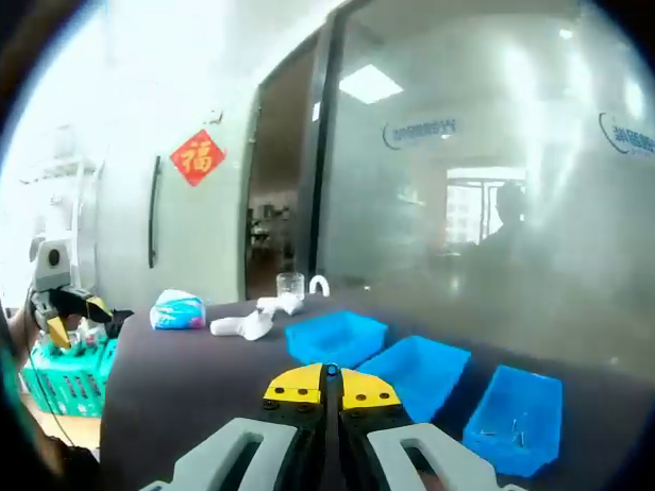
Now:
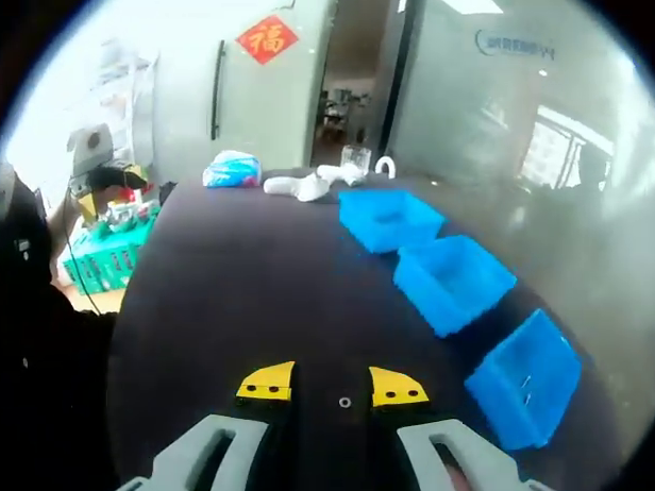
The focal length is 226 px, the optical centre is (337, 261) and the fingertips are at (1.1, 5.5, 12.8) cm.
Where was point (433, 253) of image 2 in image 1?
[386, 362]
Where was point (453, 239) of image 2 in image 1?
[401, 343]
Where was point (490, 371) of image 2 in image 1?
[476, 435]
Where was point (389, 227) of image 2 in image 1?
[339, 349]
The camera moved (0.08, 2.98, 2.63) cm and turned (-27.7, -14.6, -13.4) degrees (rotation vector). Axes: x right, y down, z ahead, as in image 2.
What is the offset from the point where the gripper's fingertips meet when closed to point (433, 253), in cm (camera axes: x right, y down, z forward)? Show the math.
In image 1: (386, 362)
Lens distortion: too large to triangulate
Depth ≈ 30.4 cm
Right of the camera ≈ 13.7 cm
Down from the camera ≈ -1.1 cm
From the fingertips = (right, down, depth) - fingertips = (13.7, -1.1, 30.4) - (1.1, 5.5, 12.8) = (12.6, -6.6, 17.6) cm
If I closed now, would that point be between the fingertips? no
